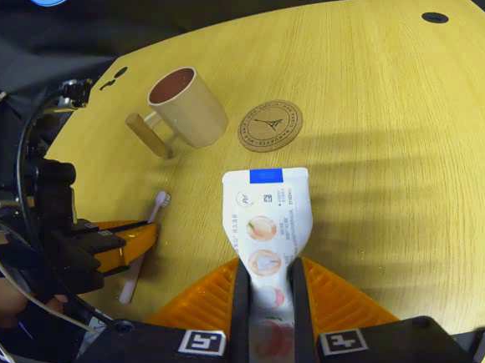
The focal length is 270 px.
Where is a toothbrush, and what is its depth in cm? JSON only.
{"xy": [133, 279], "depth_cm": 28.1}
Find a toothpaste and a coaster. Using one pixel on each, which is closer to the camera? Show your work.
Toothpaste: pixel (268, 222), depth ~ 13.4 cm
Coaster: pixel (270, 126), depth ~ 36.5 cm
Depths: 13.4 < 36.5
Closer: toothpaste
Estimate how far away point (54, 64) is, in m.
0.796
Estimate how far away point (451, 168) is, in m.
0.227
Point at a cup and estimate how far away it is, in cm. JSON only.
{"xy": [187, 105], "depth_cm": 33.9}
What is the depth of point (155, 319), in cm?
7.9
